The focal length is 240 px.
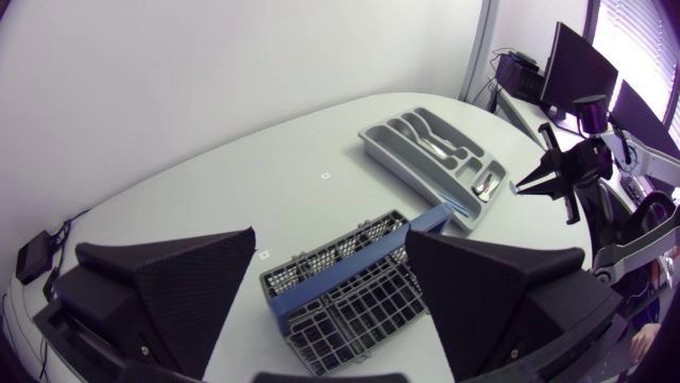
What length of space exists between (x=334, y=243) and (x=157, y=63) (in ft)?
1.749

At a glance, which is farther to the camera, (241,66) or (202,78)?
(241,66)

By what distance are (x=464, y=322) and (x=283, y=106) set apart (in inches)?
28.31

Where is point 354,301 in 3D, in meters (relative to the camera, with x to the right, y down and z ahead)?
(0.028, 0.149, 0.252)

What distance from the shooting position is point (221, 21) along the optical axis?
43.7cm

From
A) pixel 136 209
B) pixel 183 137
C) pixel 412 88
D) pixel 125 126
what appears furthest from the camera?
pixel 412 88

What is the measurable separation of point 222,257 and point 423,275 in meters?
0.079

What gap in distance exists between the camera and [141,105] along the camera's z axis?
0.434 metres

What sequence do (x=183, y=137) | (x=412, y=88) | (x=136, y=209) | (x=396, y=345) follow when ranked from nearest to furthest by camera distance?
1. (x=396, y=345)
2. (x=136, y=209)
3. (x=183, y=137)
4. (x=412, y=88)

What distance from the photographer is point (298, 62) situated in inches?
25.05

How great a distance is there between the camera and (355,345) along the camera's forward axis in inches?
8.60

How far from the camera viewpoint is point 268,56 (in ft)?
1.875

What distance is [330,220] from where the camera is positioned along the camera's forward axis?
0.473 metres

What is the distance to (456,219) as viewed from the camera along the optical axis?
43.6 cm

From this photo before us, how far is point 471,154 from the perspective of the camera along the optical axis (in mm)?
563

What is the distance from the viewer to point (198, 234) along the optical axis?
43.2 centimetres

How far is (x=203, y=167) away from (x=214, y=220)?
0.605 feet

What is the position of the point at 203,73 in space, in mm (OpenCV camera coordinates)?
(-310, -244, 496)

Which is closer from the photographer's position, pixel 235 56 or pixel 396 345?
pixel 396 345

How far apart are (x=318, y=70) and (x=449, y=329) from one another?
73.2cm

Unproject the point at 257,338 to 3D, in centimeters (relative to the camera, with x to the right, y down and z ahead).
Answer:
(-11.4, 25.9, 30.2)

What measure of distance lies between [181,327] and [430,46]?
1170 millimetres

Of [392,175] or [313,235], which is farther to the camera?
[392,175]
